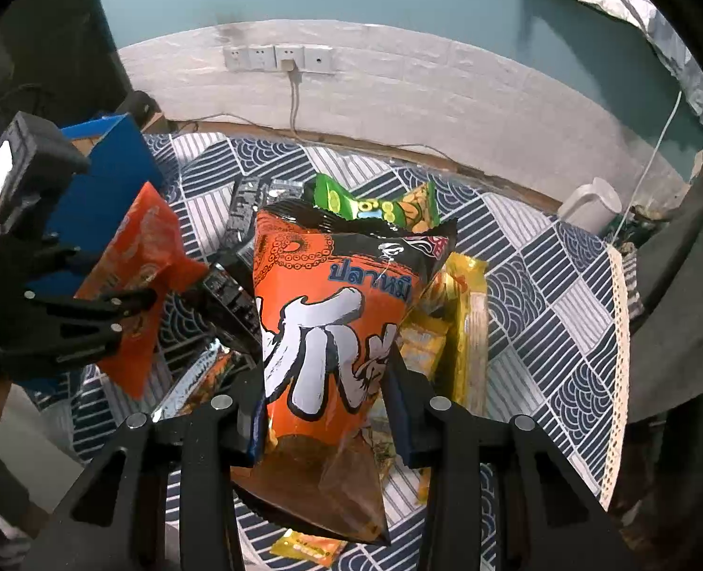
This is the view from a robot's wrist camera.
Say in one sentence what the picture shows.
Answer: The picture shows a robot gripper holding a snack bag over a patterned tablecloth scattered with other colourful snack packets.
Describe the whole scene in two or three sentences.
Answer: A dark gripper holds an orange and black snack bag with large white lettering above a table covered in a navy and white patterned cloth. Other snack packets in green, yellow, black and orange lie around it, and another dark robotic gripper is at the left beside an orange packet and a blue box. Behind the table are a white brick-patterned wall section with outlets, a blue-green wall above it and a white mug near the right edge.
Is the orange squid-snack bag near (334, 325) less than 20 centimetres from the camera? (Y/N)
Answer: Y.
Hey, which is nearer the camera, the spot at (244, 126) or the spot at (496, 62)?
Answer: The spot at (496, 62).
How far does the camera sit from the spot at (243, 160)? A rough figure will do.
Answer: About 30 centimetres.
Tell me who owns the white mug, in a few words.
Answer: Can't tell from the photo.
How far from the orange squid-snack bag near (334, 325) is the spot at (496, 62)? A rough figure will do.
Answer: About 75 centimetres.
